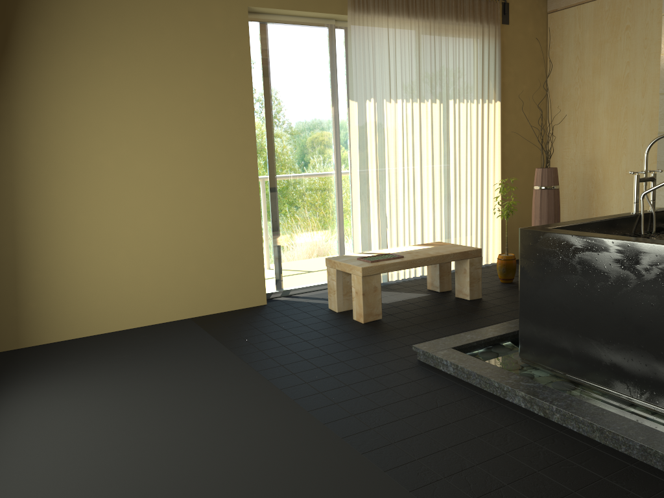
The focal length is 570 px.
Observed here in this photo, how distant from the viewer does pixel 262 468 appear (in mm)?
2199

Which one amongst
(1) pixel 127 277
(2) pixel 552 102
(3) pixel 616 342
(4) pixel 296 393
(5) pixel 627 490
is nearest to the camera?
(5) pixel 627 490

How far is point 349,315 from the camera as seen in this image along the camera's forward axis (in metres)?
4.24

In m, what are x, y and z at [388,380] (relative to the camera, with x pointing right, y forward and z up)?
(0.29, 2.99, -0.73)

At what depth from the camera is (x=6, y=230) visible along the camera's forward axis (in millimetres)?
3709

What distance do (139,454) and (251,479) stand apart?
0.54 meters

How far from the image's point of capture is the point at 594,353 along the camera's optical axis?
2.69 metres

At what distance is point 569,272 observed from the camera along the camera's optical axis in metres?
2.76

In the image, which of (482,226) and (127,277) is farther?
(482,226)

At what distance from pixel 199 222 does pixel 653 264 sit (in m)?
3.04

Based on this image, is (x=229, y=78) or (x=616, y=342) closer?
(x=616, y=342)

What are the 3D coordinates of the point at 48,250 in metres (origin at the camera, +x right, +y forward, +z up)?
(-1.89, 3.84, -0.07)

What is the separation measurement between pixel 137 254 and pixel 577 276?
292cm

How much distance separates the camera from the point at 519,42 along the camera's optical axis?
18.8ft

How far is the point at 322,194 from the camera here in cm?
501

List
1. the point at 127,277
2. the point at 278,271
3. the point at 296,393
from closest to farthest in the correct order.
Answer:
the point at 296,393 → the point at 127,277 → the point at 278,271

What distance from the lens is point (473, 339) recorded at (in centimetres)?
333

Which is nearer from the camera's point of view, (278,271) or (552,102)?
(278,271)

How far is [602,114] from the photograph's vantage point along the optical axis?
18.0 feet

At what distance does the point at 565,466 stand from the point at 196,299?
117 inches

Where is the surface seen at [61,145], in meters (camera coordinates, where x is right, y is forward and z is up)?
(-1.79, 3.82, 0.63)

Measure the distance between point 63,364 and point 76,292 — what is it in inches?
25.1

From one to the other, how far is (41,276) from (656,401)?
3.63m
